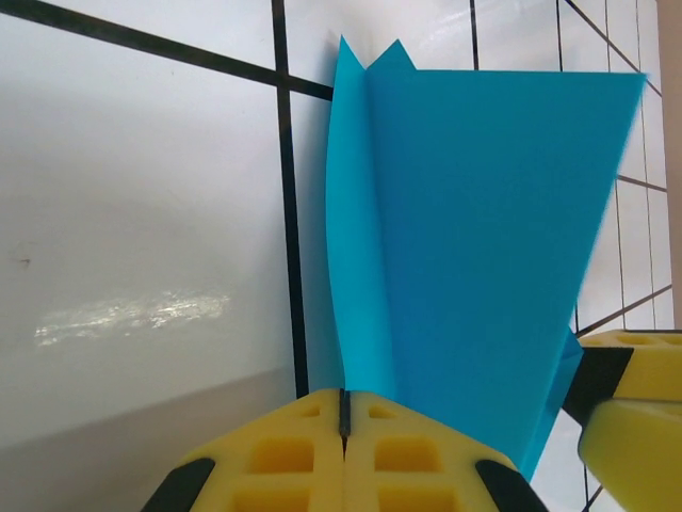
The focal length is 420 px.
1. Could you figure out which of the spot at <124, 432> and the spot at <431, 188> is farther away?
spot at <431, 188>
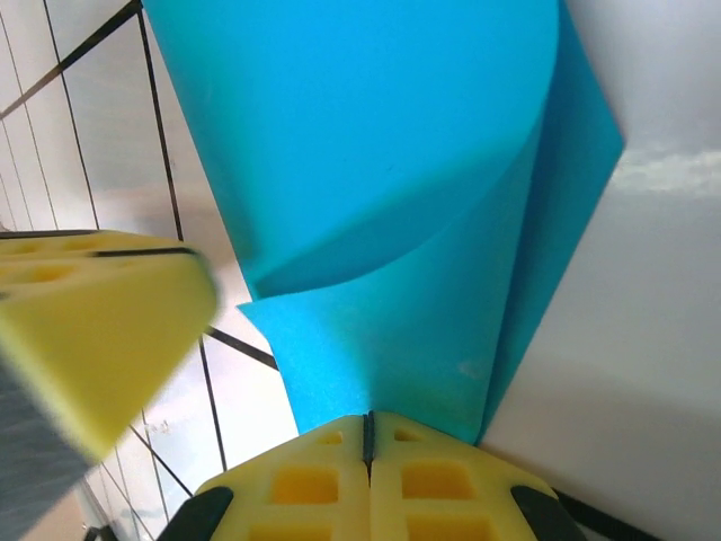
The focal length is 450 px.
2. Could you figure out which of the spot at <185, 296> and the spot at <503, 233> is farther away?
spot at <185, 296>
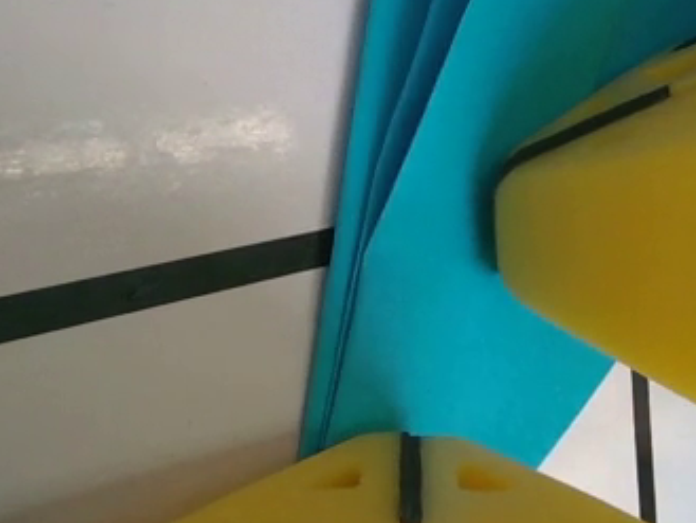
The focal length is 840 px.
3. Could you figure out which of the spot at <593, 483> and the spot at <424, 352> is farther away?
spot at <593, 483>
